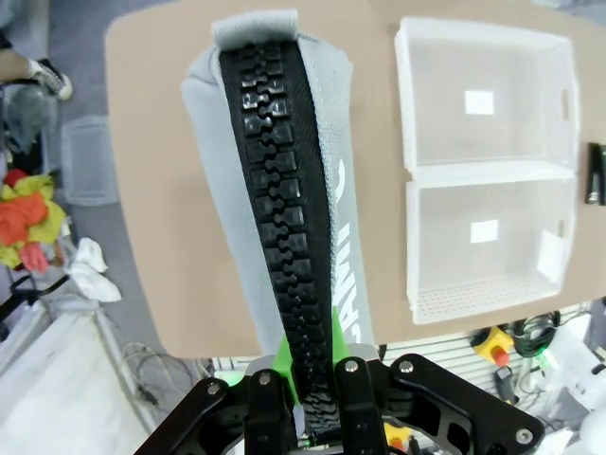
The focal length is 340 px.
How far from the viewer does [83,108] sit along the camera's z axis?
3.933 ft

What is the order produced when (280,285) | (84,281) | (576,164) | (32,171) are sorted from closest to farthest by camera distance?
1. (280,285)
2. (576,164)
3. (32,171)
4. (84,281)

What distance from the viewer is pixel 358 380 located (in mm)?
98

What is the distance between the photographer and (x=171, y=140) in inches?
18.27

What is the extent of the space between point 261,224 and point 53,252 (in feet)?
5.326

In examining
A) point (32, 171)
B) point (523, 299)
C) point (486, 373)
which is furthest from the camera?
point (32, 171)

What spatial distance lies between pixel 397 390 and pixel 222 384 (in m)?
0.058

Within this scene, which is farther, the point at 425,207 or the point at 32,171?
the point at 32,171

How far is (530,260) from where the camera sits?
1.762 feet

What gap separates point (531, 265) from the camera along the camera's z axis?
541 mm

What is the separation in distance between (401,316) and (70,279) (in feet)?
5.366

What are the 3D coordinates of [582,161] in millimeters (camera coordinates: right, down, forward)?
(516, -133, 479)

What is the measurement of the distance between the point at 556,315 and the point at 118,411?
2.017m

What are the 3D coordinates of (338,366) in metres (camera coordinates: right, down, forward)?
(0.011, 0.044, 0.108)

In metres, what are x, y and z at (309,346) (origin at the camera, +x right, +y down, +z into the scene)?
(0.001, 0.037, 0.110)

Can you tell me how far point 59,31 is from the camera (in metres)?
1.069

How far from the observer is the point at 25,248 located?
3.932 feet

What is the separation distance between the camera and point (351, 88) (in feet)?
1.465

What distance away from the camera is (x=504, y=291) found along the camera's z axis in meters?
0.514

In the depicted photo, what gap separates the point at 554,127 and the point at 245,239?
544 millimetres

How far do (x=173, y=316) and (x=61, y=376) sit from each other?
3.760 ft

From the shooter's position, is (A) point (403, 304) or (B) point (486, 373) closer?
(A) point (403, 304)
